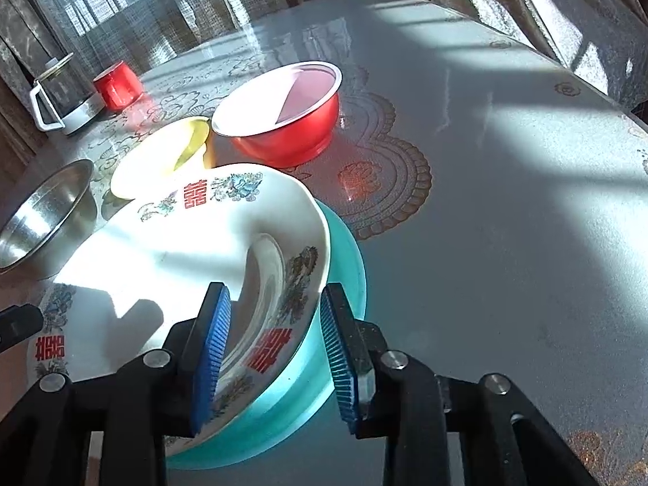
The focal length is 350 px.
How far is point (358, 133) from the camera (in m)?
0.29
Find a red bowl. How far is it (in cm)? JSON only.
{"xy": [268, 106], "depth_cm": 33.6}
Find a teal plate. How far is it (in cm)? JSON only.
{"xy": [299, 391], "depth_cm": 14.9}
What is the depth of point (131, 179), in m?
0.34
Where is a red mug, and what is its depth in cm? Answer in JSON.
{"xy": [117, 83], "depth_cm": 63.4}
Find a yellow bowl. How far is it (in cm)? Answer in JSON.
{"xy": [178, 148], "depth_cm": 37.0}
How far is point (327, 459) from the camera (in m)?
0.12
